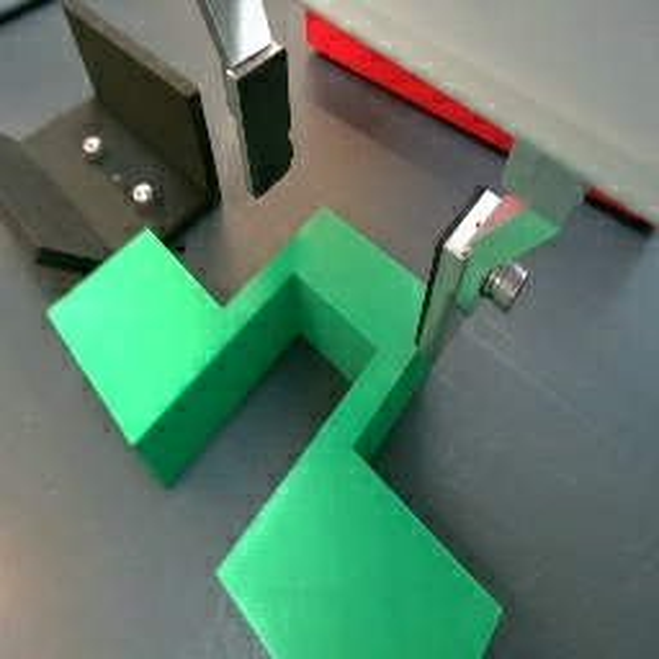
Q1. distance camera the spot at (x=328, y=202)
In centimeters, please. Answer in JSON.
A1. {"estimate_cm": 21.5}

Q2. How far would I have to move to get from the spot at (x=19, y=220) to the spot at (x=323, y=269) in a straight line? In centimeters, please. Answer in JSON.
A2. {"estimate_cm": 12.3}

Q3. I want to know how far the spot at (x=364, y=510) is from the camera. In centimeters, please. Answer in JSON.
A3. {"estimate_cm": 11.3}

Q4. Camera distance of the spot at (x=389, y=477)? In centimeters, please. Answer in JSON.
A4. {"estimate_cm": 14.7}

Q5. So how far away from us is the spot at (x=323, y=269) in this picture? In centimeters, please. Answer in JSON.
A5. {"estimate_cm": 15.3}

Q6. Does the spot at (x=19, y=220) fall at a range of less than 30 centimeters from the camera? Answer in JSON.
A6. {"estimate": true}

